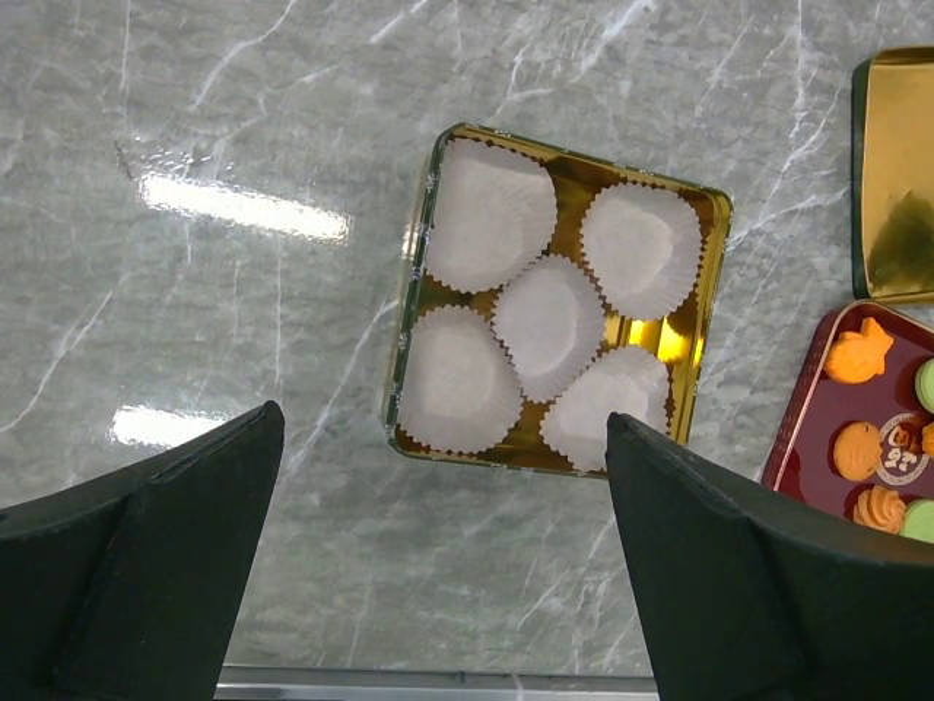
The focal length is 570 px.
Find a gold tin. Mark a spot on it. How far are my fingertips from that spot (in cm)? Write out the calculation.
Where the fingertips would meet: pixel (442, 422), depth ~ 14.9 cm
Gold tin: pixel (893, 86), depth ~ 39.6 cm
Ahead = object depth - fingertip depth = 39.6 - 14.9 = 24.7 cm
Right of the fingertips ~ 30.6 cm
Down from the fingertips ~ -20.5 cm
Distance = sqrt(ahead**2 + right**2 + down**2) = sqrt(24.7**2 + 30.6**2 + (-20.5)**2) = 44.3 cm
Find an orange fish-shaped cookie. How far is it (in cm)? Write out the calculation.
Pixel: (857, 354)
Edges: (840, 336), (878, 374)
Size in pixels = sqrt((878 - 840)**2 + (374 - 336)**2) = 54 px
Physical size ~ 3.8 cm
Distance from the camera = focal length * physical size / size in pixels = 570 * 3.8 / 54 = 40.1 cm
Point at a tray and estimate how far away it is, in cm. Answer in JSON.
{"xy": [825, 405], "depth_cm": 40.6}
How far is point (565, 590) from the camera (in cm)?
37.5
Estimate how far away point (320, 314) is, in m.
0.322
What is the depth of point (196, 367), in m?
0.309
